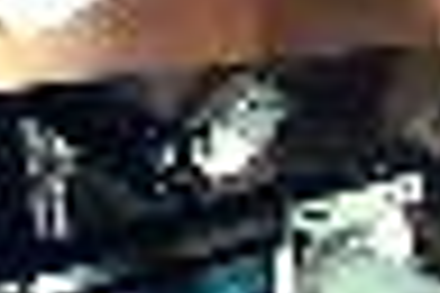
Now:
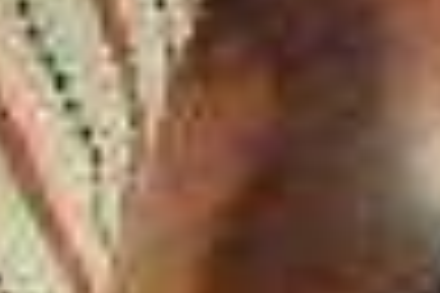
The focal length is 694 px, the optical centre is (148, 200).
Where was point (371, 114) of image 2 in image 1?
out of view
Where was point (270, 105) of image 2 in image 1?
out of view
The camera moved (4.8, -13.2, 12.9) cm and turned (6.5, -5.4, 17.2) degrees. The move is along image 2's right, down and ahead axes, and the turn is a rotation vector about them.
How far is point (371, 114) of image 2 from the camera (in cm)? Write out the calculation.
Match in image 1: out of view, so can't triangulate
Estimated depth ~ 23.8 cm
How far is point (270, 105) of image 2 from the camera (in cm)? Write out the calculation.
Match in image 1: out of view, so can't triangulate
Estimated depth ~ 21.8 cm
